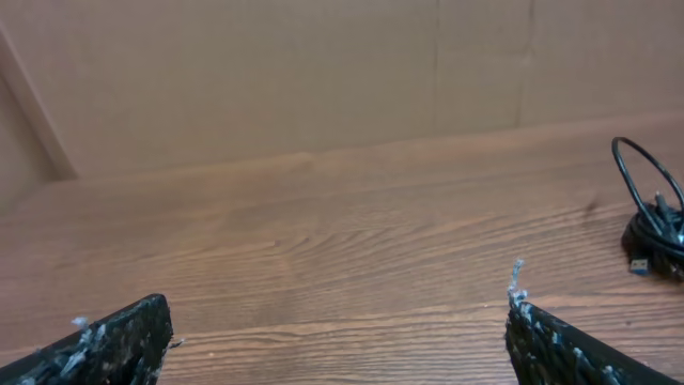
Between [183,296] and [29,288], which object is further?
[29,288]

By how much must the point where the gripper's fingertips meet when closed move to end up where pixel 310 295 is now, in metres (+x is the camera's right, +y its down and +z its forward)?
(-0.029, 0.062, 0.230)

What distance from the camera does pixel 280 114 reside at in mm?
587

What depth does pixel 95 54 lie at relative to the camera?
53.5cm

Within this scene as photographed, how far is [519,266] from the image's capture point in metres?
0.32

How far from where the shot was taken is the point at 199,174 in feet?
1.94

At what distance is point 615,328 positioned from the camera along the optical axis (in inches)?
10.17

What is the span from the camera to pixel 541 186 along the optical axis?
17.02 inches

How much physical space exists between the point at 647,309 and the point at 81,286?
1.761ft

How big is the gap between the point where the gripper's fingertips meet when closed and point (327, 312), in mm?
222

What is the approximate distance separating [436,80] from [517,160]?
18.3 cm

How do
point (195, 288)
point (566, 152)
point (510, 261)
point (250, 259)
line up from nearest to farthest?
point (510, 261) < point (195, 288) < point (250, 259) < point (566, 152)

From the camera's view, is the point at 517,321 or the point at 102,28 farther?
the point at 102,28

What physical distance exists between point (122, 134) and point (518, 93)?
681mm

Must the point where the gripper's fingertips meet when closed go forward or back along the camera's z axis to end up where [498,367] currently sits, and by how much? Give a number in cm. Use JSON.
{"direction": "forward", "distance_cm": 14.9}

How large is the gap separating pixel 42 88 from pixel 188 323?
51.5cm

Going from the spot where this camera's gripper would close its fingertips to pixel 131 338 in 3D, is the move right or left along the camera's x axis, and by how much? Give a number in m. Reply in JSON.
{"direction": "left", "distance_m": 0.047}

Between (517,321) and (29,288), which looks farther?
(29,288)

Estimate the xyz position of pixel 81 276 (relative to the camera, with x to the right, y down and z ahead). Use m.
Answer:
(-0.298, 0.095, 0.392)

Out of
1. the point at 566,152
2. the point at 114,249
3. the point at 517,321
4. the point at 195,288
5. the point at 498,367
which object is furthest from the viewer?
the point at 566,152

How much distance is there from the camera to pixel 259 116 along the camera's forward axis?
58.7 centimetres

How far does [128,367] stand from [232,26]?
54.2 cm

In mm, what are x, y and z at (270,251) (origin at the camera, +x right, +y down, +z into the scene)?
(-80, 65, 388)

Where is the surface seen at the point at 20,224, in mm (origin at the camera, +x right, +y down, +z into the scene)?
(-487, 46, 519)

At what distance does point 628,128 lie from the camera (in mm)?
540

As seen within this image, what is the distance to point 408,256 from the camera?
0.35 metres

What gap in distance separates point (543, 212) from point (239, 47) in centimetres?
48.0
